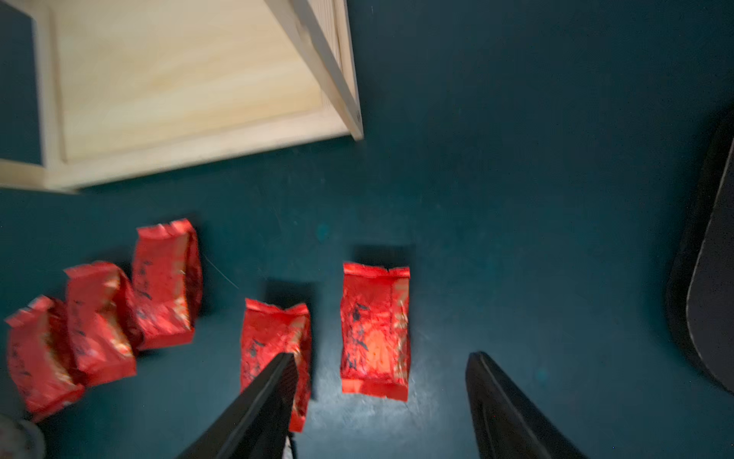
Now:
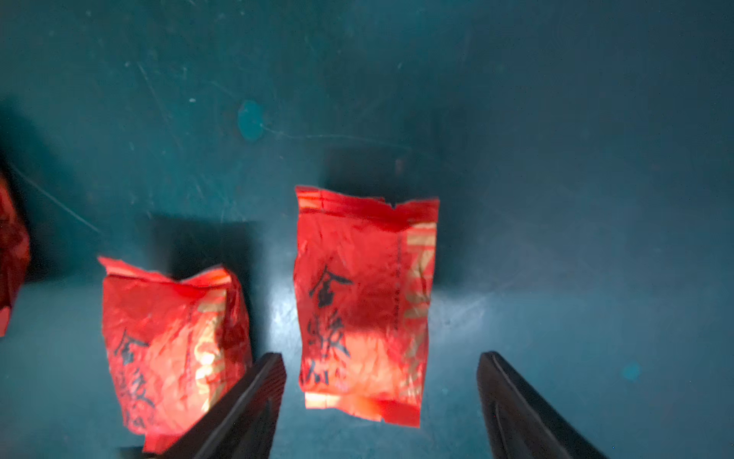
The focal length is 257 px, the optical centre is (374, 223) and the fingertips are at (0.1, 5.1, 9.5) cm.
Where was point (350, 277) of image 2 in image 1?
[368, 307]
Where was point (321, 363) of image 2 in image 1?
[352, 354]
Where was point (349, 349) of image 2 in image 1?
[367, 346]
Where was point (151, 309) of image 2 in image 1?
[267, 326]
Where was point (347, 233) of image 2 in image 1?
[366, 284]
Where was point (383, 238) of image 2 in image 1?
[384, 287]
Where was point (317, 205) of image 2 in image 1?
[353, 271]
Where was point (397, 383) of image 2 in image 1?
[393, 367]
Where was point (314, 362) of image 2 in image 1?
[349, 354]
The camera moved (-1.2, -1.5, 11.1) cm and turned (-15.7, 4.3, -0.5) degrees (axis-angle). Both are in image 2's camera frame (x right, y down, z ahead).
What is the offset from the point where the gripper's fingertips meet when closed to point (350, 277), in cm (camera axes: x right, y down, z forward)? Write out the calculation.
Same point in image 1: (368, 307)
Lens distortion: small, but non-square pixels can throw off triangulation
Depth ≈ 9.2 cm
Right of the camera = (x - centre x) × depth / focal length = (350 - 374) × 9.2 / 257 = -0.9 cm
Down from the camera = (y - centre y) × depth / focal length = (277 - 223) × 9.2 / 257 = 1.9 cm
Offset = (right, down, depth) - fingertips = (-0.9, 1.9, 9.2) - (0.1, 5.1, 9.5) = (-1.0, -3.2, -0.3) cm
Between the fingers? no
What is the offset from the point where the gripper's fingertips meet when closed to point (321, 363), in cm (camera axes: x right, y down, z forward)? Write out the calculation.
Same point in image 1: (352, 354)
Lens distortion: small, but non-square pixels can throw off triangulation
Depth ≈ 9.4 cm
Right of the camera ≈ -1.9 cm
Down from the camera ≈ 4.8 cm
Offset = (right, down, depth) - fingertips = (-1.9, 4.8, 9.4) - (0.1, 5.1, 9.5) = (-2.0, -0.3, -0.1) cm
Between the fingers? maybe
